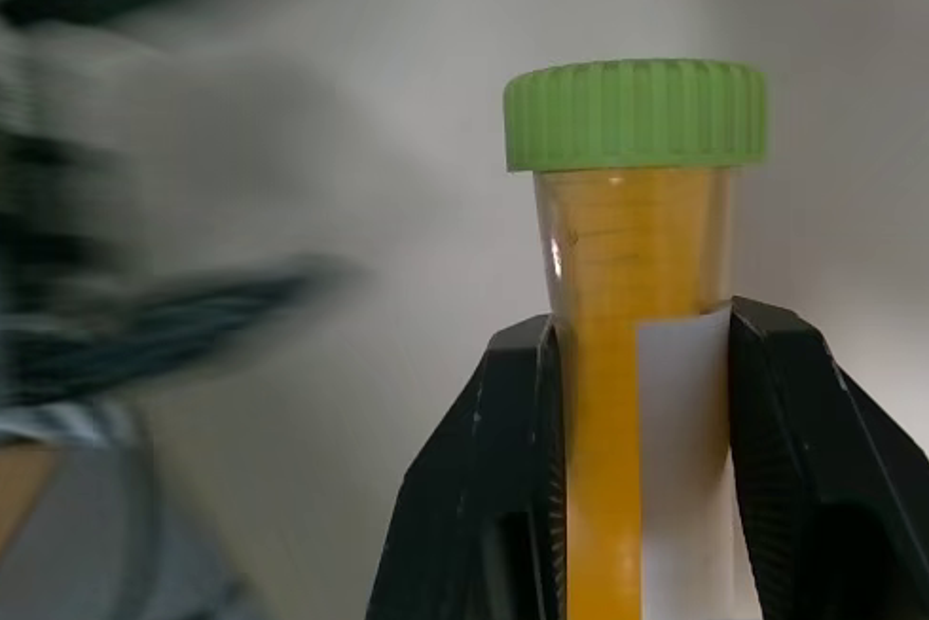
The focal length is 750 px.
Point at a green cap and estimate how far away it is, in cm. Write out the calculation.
Location: (626, 110)
Endpoints: (505, 117), (766, 110)
Apparent size = sqrt((766 - 505)^2 + (117 - 110)^2) = 261 px
Actual size ≈ 3.0 cm
Depth = focal length * actual size / apparent size = 750 * 3.0 / 261 = 8.6 cm
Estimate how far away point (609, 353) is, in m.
0.089
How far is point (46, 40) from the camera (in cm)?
17.4
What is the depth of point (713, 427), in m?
0.093
